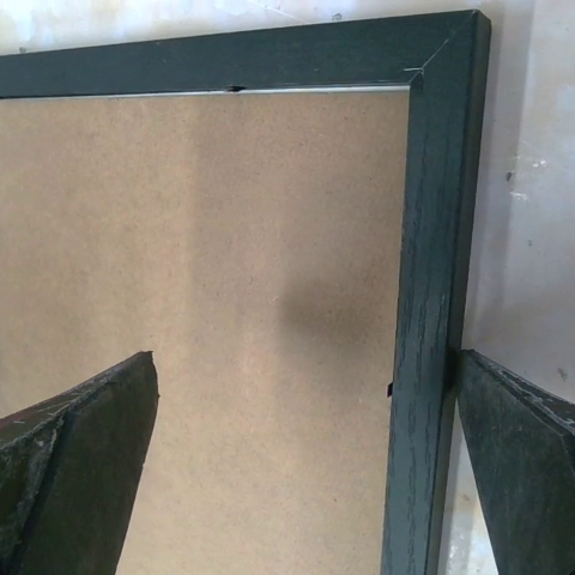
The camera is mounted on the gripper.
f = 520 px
How far would the fingers have to move in a straight line to touch the brown backing board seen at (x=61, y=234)? Answer in mm.
138

